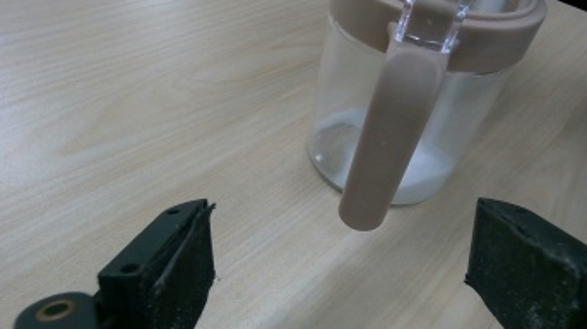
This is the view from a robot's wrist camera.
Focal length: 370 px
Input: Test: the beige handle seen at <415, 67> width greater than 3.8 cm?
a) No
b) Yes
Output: a) No
